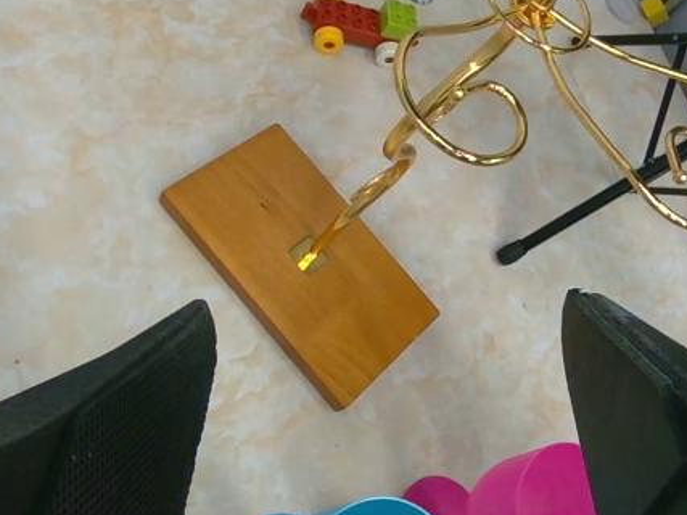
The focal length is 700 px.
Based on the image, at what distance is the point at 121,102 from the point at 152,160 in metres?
0.056

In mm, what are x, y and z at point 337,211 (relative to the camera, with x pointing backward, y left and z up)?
(-580, 5, 38)

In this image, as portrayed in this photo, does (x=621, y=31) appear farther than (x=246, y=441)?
Yes

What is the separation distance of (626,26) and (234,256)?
646 mm

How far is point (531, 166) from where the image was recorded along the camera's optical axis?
0.714m

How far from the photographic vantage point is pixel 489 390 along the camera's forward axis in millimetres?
595

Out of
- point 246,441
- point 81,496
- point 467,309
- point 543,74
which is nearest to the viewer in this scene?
point 81,496

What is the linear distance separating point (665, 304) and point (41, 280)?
591 millimetres

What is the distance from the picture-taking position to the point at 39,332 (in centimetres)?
48.2

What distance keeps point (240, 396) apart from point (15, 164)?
233mm

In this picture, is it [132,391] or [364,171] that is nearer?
[132,391]

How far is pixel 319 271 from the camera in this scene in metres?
0.552

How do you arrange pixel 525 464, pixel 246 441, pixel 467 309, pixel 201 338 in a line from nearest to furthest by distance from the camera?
pixel 201 338 < pixel 525 464 < pixel 246 441 < pixel 467 309

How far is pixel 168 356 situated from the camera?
11.9cm

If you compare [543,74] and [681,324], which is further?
[543,74]

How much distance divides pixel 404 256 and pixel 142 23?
0.303m

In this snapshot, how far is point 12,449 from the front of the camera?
0.074 meters

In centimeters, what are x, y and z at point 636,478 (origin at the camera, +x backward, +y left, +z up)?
(-10.4, -4.5, -3.4)

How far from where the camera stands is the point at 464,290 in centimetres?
62.4

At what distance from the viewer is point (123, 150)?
21.72 inches

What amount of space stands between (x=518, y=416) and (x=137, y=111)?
1.334 feet

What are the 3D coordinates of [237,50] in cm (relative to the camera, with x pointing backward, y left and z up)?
(-62.6, 9.5, 18.6)

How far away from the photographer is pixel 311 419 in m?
0.528
